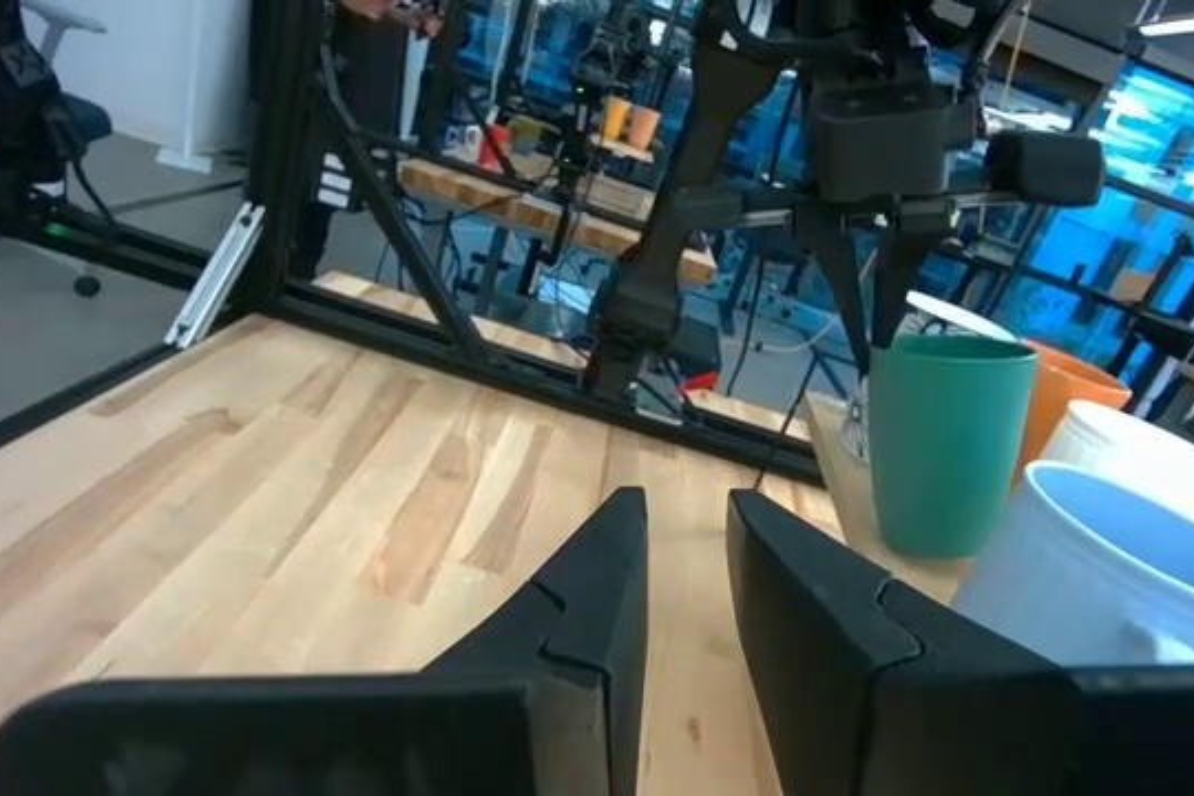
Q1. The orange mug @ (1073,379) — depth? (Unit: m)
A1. about 0.444 m

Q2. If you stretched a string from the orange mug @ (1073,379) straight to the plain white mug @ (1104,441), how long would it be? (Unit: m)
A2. about 0.101 m

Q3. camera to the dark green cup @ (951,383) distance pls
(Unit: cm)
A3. about 32.1 cm

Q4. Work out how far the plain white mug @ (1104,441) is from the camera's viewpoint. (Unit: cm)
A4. about 35.6 cm

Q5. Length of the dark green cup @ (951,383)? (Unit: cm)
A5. about 11.1 cm

